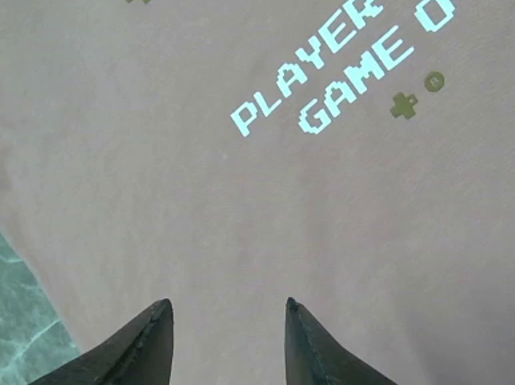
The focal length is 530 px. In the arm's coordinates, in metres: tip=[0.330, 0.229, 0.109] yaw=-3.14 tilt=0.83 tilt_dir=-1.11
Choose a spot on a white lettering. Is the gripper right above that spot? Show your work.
White lettering: at (382, 59)
Where the gripper would land: (329, 262)
Gap right in the image: about 0.020 m
Gap up in the image: about 0.084 m
Image right, in the arm's axes = (cos(yaw), sin(yaw)) = (cos(-3.14), sin(-3.14)) = (-1.000, -0.002)
Image up, in the arm's axes = (-sin(yaw), cos(yaw)) = (0.002, -1.000)
Move = gap right * image right + gap up * image up = 0.020 * (-1.000, -0.002) + 0.084 * (0.002, -1.000) = (-0.020, -0.084) m
Target = tip + move = (0.330, 0.229) + (-0.020, -0.084) = (0.310, 0.145) m
Length of the move = sqrt((-0.020)^2 + (-0.084)^2) = 0.086 m
Lined up (within 0.02 m)? 0.086 >= 0.02, so no
